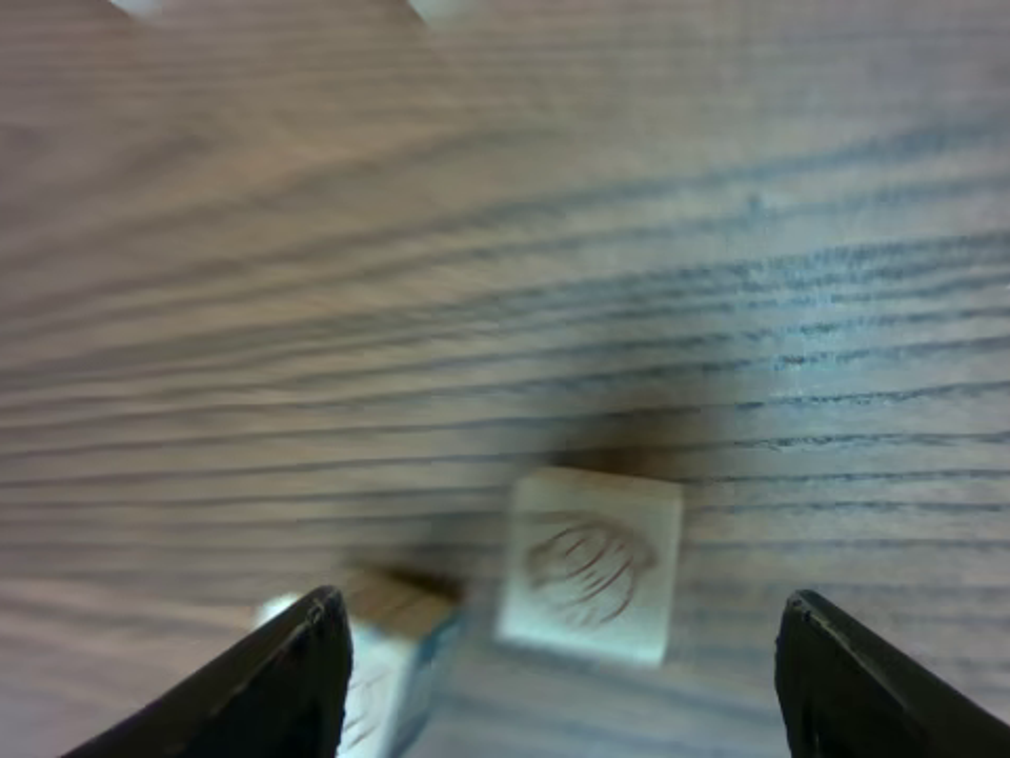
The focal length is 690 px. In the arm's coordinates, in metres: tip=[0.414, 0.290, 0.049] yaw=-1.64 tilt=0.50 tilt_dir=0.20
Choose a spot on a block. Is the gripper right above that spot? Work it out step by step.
Block: at (596, 523)
Where the gripper would land: (596, 549)
Gap right in the image ≈ 0.000 m
Gap up in the image ≈ 0.006 m
Image right, in the arm's axes = (cos(yaw), sin(yaw)) = (cos(-1.64), sin(-1.64)) = (-0.069, -0.998)
Image up, in the arm's axes = (-sin(yaw), cos(yaw)) = (0.998, -0.069)
Move = gap right × image right + gap up × image up = 0.000 × (-0.069, -0.998) + 0.006 × (0.998, -0.069) = (0.006, 0.000) m
Goal = tip + move = (0.414, 0.290) + (0.006, 0.000) = (0.420, 0.290) m
Distance to move = √(0.006² + 0.000²) = 0.006 m
Lined up (within 0.02 m)? 0.006 < 0.02, so yes
